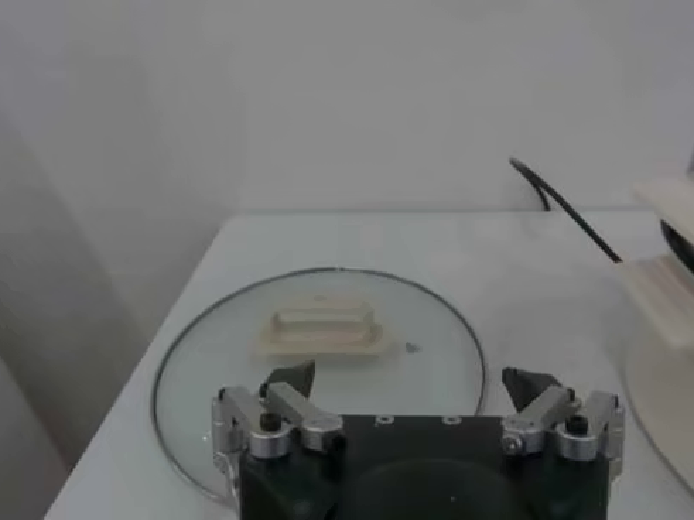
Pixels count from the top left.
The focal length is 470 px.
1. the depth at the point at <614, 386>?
Estimated at 37.3 centimeters.
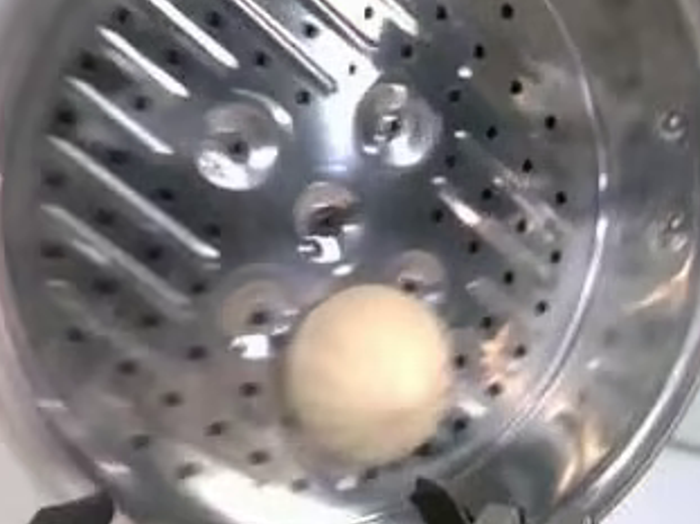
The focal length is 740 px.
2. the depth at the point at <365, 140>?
Estimated at 33.2 centimeters.
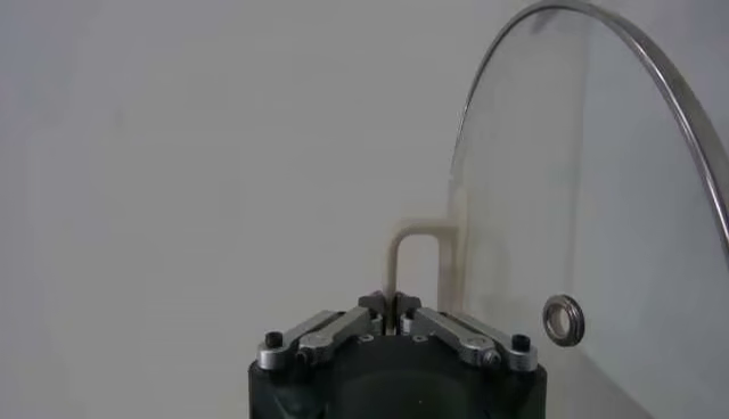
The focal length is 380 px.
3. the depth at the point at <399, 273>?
Estimated at 49.5 centimeters.
